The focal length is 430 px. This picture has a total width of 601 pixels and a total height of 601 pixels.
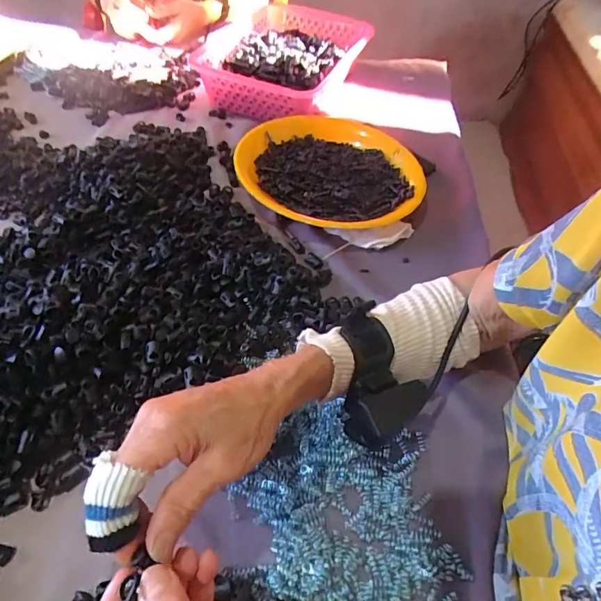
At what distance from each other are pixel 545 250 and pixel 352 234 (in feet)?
0.860

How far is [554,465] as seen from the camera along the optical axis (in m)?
0.277

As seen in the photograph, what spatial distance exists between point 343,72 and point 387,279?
1.465ft

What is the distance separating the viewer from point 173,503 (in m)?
0.224

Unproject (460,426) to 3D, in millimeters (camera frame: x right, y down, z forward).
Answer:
(143, 113, 387)

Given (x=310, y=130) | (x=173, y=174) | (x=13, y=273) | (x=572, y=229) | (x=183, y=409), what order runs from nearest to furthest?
(x=183, y=409) < (x=572, y=229) < (x=13, y=273) < (x=173, y=174) < (x=310, y=130)

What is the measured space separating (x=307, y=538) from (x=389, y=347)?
0.516ft

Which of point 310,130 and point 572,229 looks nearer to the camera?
point 572,229

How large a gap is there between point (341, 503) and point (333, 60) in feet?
2.121

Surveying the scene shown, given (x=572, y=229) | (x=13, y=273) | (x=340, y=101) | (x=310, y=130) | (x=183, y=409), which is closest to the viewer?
(x=183, y=409)

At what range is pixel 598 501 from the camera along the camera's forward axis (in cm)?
24.1

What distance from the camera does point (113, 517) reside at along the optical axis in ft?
0.683

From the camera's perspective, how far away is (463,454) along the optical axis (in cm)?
37.3

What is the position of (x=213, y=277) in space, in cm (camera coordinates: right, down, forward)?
(-9.0, -2.3, 44.9)

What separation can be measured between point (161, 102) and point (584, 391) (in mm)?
689

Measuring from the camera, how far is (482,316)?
1.126 ft

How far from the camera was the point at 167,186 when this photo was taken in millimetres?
546

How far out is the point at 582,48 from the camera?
3.521 ft

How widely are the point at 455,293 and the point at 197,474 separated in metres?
0.245

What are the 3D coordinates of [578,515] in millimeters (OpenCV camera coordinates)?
(164, 127, 256)

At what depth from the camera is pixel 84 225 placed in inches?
19.07

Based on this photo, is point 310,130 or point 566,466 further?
point 310,130

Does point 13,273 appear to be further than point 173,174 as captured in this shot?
No
